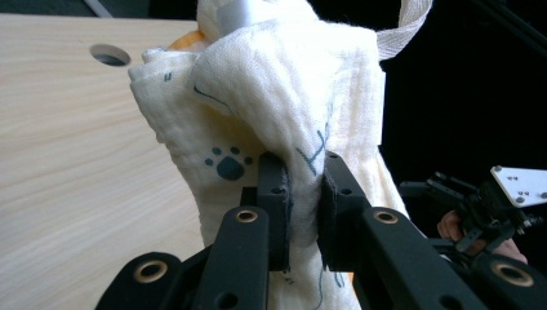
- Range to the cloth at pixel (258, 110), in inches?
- Roughly 3.4 inches
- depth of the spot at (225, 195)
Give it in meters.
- Roughly 0.111 meters
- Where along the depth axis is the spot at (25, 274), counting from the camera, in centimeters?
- Roughly 19.8 centimeters
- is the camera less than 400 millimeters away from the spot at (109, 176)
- Yes
